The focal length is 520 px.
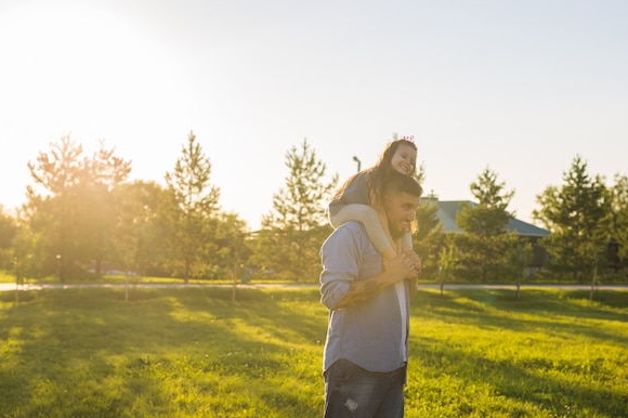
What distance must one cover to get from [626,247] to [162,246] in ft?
133

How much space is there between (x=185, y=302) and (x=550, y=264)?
105 ft

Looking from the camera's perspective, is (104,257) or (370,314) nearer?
(370,314)

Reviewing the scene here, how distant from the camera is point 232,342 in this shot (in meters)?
12.4

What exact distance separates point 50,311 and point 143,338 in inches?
298

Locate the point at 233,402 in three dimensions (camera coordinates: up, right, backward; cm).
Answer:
(-265, -110, -707)

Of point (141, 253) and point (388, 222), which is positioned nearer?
point (388, 222)

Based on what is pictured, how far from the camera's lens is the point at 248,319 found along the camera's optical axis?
59.1 ft

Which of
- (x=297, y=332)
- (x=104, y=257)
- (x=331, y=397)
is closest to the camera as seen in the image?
(x=331, y=397)

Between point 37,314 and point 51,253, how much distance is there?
15.4m

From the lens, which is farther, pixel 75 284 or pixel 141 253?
pixel 75 284

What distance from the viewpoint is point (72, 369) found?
8.83 metres

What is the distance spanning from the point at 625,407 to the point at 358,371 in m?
6.46

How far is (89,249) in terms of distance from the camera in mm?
32887

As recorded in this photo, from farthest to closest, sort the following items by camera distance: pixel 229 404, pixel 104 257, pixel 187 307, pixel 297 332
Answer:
pixel 104 257 → pixel 187 307 → pixel 297 332 → pixel 229 404

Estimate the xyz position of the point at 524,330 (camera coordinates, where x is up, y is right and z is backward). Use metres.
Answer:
(-3.95, 6.83, -16.75)

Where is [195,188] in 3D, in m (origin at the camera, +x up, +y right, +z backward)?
(1.27, -7.57, -33.09)

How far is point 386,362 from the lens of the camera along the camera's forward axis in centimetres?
302

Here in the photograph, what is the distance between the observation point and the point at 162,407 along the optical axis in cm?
682

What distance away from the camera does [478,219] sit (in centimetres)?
3878

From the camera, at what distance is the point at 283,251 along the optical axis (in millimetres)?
36015

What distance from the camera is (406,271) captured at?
302 centimetres

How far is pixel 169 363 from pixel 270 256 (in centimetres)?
2673
